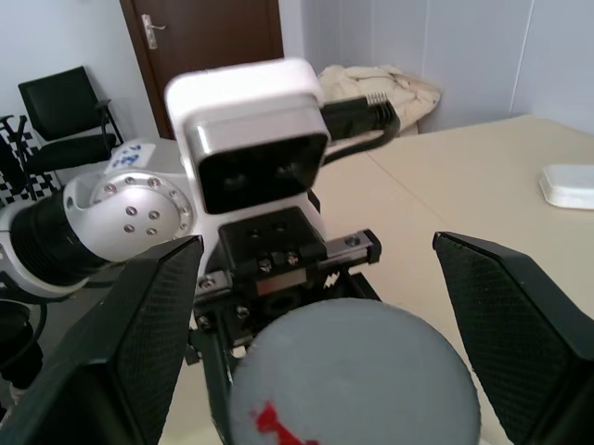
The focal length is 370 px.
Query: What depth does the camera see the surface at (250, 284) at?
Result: 12.3 cm
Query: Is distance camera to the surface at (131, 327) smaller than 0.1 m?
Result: yes
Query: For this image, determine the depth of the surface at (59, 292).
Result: 23.2 cm
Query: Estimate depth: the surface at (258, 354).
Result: 7.4 cm
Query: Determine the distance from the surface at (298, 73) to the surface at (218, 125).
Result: 3.1 cm
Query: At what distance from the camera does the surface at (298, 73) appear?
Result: 11.1 cm
